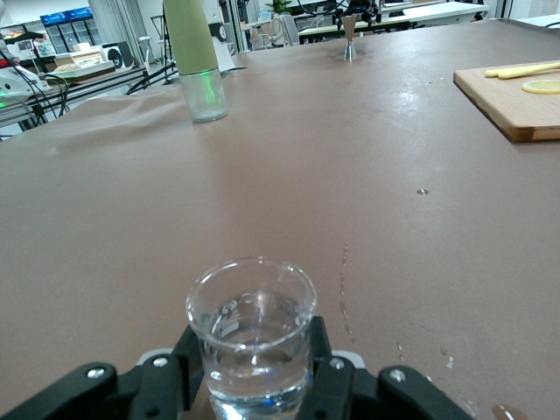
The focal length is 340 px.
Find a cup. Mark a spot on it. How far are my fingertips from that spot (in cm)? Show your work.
Where the fingertips would meet: at (260, 334), depth ≈ 16.4 cm
Cup: at (251, 306), depth ≈ 16.2 cm
Forward = object depth - fingertip depth = 16.2 - 16.4 = -0.2 cm
Right of the fingertips ≈ -0.4 cm
Down from the fingertips ≈ -1.4 cm
Total distance = sqrt(forward^2 + right^2 + down^2) = sqrt((-0.2)^2 + (-0.4)^2 + (-1.4)^2) = 1.5 cm
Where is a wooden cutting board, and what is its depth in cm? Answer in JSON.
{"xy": [528, 117], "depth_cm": 36.3}
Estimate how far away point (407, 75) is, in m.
0.709
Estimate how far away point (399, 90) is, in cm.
60.8
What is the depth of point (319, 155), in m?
0.397
